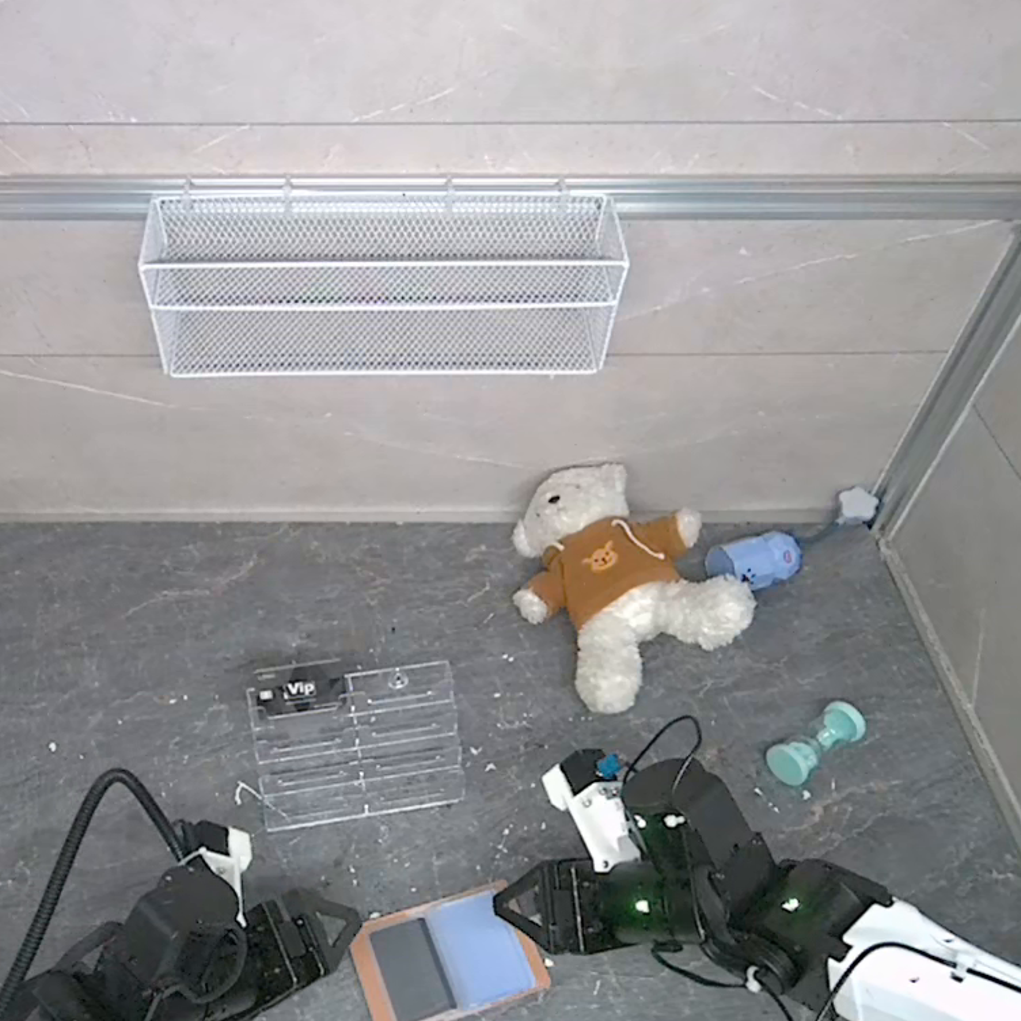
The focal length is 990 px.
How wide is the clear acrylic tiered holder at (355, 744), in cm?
20.5
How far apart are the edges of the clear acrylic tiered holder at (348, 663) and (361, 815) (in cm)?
15.1
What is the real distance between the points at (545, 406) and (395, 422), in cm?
17.4
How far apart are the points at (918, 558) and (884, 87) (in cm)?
58.7
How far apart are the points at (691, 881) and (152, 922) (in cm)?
34.1
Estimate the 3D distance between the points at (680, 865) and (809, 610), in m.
0.604
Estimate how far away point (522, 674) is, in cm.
109.0
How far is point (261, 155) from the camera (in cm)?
91.9
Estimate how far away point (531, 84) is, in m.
0.866
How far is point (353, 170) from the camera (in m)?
0.924
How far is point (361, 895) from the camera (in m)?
0.925
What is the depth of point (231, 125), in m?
0.895
